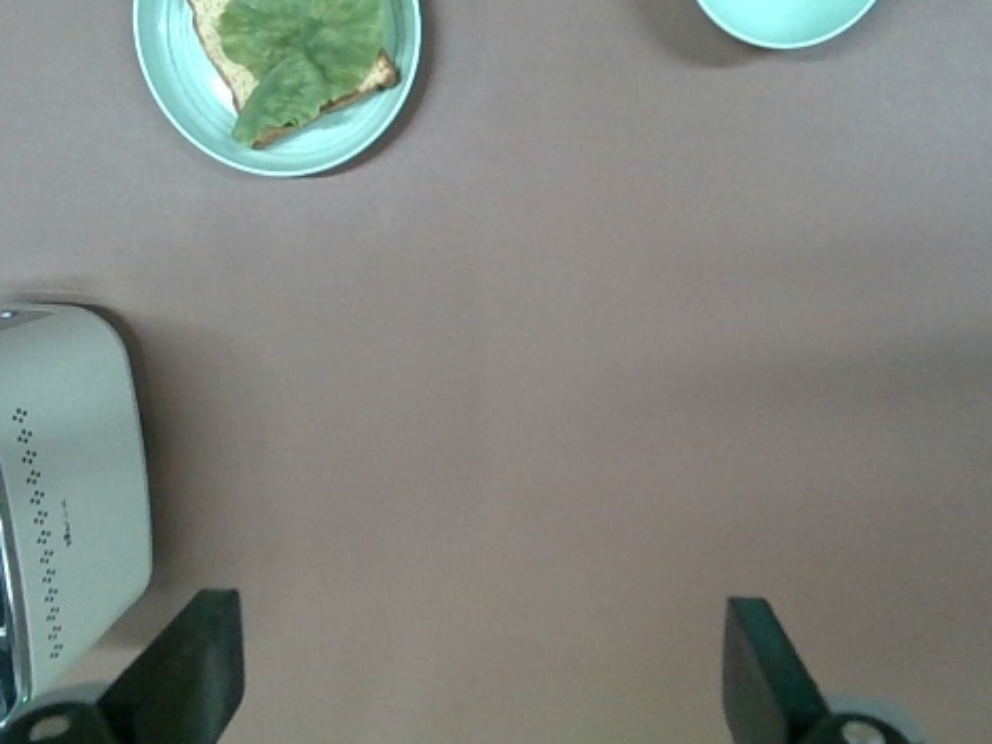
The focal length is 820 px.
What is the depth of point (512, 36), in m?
0.575
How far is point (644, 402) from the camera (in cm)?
62.2
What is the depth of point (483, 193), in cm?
59.7
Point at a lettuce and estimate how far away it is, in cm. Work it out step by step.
Location: (301, 22)
Opposite edges: (223, 45), (382, 22)
Span in pixels = sqrt((382 - 223)^2 + (45 - 22)^2) = 161 px
Actual span: about 11.0 cm
Depth = focal length * actual span / span in pixels = 820 * 11.0 / 161 = 56.0 cm
